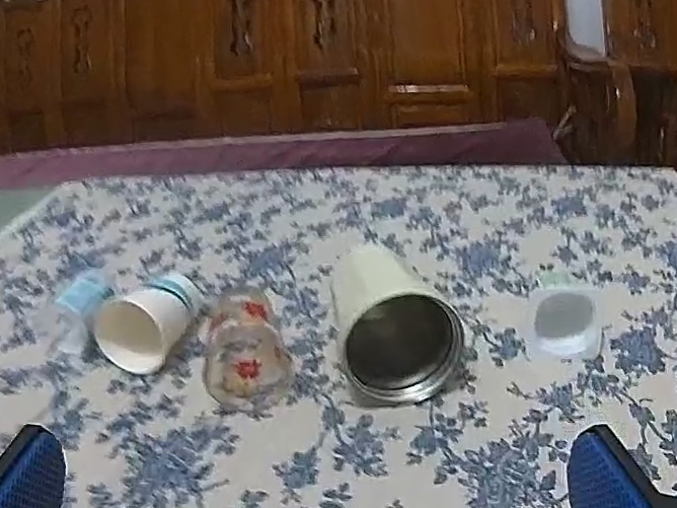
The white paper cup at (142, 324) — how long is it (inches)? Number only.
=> 3.8
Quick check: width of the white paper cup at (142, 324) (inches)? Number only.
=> 2.5
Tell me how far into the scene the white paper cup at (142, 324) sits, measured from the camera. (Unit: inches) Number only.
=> 19.7
